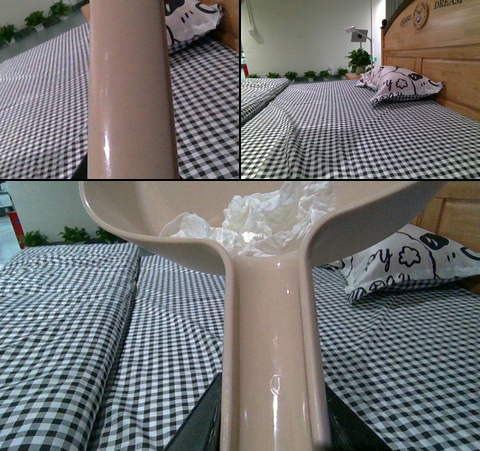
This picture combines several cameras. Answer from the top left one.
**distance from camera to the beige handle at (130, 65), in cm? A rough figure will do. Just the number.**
8

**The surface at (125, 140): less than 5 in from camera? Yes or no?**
Yes

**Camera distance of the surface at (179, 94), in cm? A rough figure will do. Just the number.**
71

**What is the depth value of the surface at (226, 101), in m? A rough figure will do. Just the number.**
0.62

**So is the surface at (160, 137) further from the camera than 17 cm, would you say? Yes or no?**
No

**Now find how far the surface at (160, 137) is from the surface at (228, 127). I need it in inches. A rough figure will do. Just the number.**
21

